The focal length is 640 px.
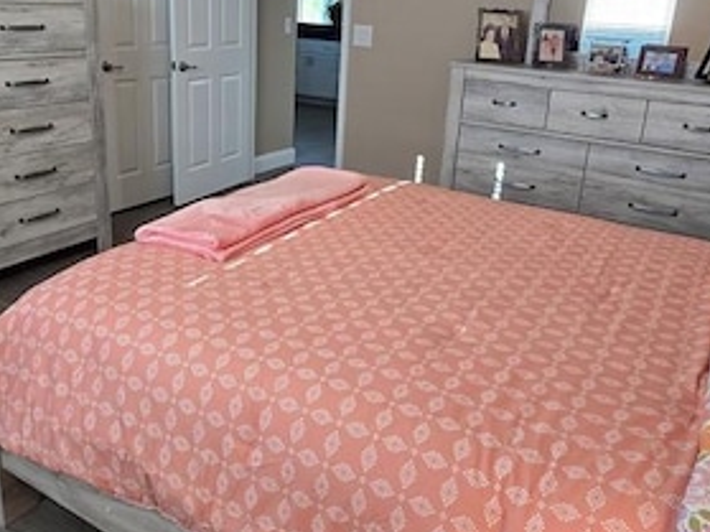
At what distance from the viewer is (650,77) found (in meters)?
3.03

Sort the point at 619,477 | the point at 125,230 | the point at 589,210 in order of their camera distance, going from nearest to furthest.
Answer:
1. the point at 619,477
2. the point at 589,210
3. the point at 125,230

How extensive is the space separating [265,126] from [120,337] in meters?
3.73

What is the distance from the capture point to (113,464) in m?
1.32

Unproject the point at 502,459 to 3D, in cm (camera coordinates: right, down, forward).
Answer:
(22, 29, 104)

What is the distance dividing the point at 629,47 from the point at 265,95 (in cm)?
256

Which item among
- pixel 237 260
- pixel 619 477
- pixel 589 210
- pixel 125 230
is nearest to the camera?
pixel 619 477

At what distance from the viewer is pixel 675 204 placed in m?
2.90

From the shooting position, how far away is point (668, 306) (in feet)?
5.17

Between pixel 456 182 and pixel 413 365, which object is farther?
pixel 456 182

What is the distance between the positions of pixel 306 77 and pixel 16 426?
23.4 feet

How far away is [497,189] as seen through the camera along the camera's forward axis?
10.5 ft

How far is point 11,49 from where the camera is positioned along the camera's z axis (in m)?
2.55

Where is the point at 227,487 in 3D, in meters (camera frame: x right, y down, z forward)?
(-0.24, 0.39, 1.19)

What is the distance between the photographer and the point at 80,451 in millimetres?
1349

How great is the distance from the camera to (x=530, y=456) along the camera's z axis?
3.41ft

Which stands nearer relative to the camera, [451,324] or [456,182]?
[451,324]

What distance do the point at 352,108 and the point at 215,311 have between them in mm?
2965

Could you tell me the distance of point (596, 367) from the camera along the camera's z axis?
1.28 meters

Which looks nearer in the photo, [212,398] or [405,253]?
[212,398]

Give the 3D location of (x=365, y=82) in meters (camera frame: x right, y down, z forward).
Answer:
(0.05, -1.20, 3.98)

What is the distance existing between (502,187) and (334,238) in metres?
1.61

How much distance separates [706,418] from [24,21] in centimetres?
280
